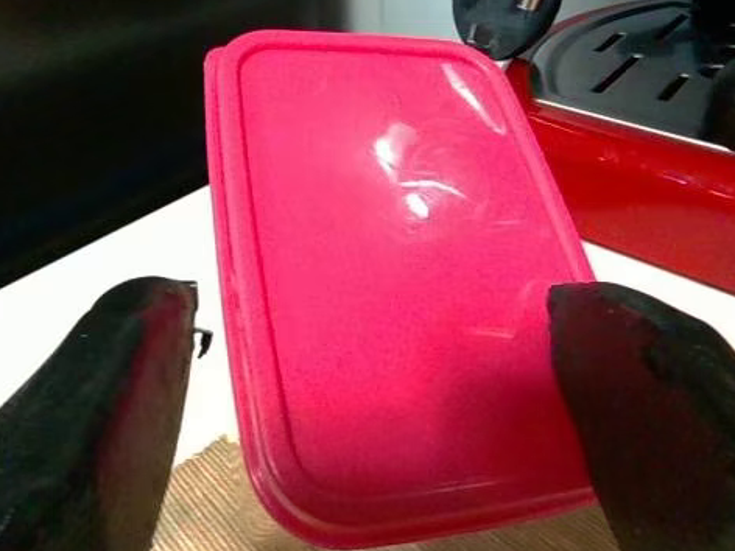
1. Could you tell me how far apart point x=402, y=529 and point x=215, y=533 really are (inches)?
approximately 2.7 inches
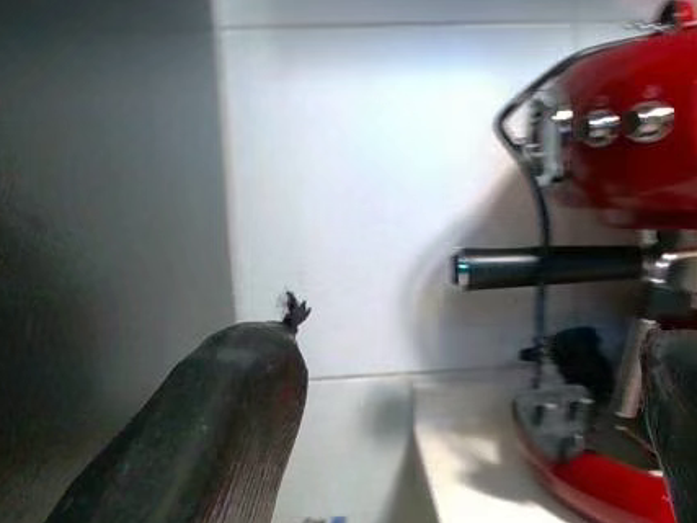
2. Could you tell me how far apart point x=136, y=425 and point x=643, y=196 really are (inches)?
approximately 13.8 inches
